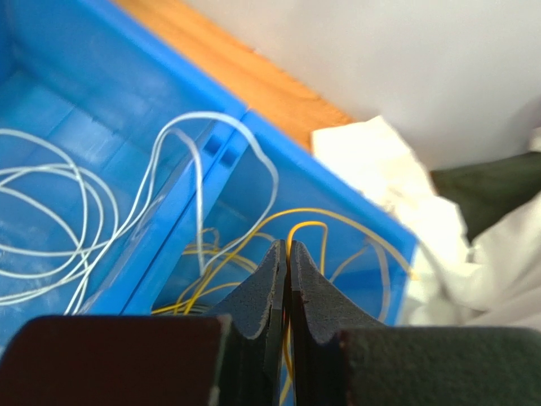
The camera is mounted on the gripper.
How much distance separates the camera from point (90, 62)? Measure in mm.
Point (90, 62) lies at roughly 234 mm from the camera.

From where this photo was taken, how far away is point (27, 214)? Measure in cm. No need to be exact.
The depth of point (27, 214) is 25 cm.

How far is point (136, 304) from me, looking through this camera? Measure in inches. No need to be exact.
Looking through the camera, point (136, 304) is about 6 in away.

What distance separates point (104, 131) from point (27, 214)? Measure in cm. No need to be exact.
The real-world distance between point (104, 131) and point (27, 214) is approximately 8 cm.

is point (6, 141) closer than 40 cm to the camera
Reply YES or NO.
YES

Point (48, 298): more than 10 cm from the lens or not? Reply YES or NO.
YES

